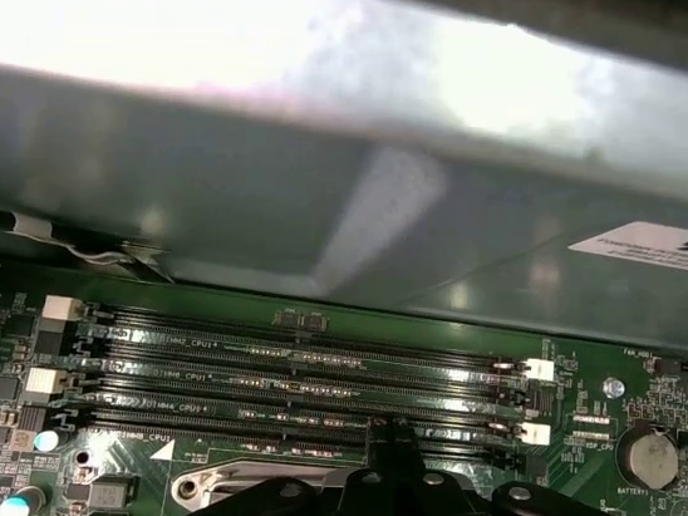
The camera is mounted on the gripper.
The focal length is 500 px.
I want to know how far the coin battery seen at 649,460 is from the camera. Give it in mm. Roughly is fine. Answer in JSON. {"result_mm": 173}
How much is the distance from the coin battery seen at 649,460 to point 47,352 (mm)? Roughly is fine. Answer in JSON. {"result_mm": 203}
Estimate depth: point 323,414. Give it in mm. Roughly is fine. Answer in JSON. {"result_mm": 164}
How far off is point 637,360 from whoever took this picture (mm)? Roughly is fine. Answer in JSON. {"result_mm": 186}
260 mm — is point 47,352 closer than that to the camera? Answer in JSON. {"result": true}
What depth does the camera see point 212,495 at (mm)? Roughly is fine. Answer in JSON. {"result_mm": 152}
